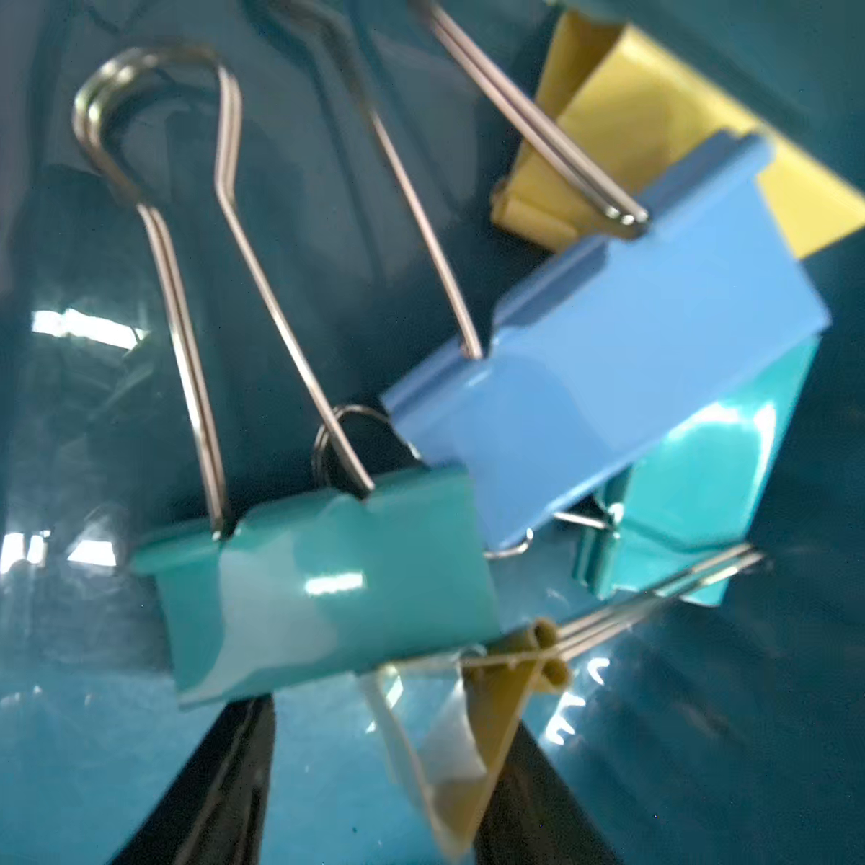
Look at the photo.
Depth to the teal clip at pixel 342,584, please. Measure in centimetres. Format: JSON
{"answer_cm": 7.6}
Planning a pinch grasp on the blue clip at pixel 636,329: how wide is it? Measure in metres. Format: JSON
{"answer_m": 0.031}
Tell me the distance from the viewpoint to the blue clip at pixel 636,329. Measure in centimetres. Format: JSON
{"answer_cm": 6.9}
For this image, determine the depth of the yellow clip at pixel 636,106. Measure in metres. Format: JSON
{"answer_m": 0.065}
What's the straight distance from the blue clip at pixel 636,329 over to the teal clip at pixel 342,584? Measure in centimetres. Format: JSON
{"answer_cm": 5.6}
